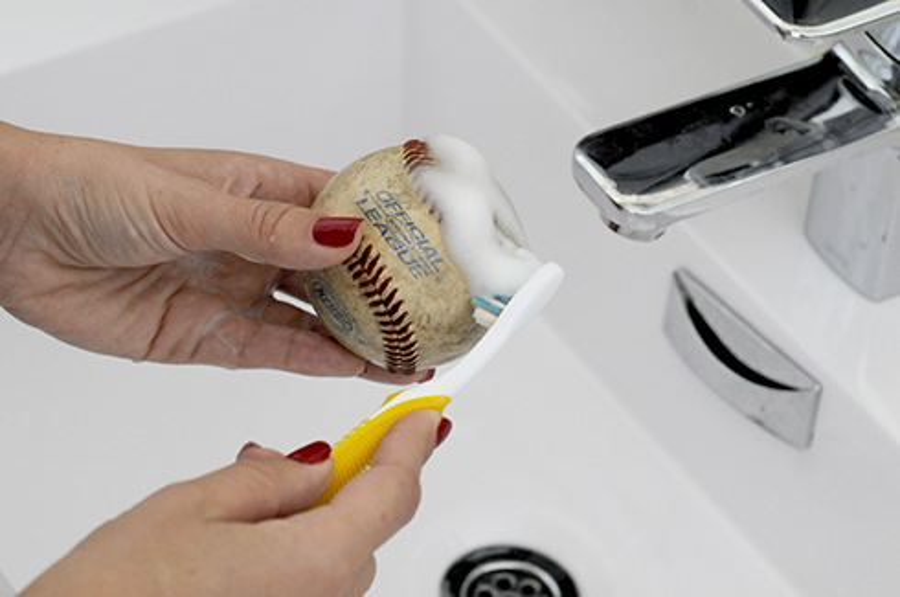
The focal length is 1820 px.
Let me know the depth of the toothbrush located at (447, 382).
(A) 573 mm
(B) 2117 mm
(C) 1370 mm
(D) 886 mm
A
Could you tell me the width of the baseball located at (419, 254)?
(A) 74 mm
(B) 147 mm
A
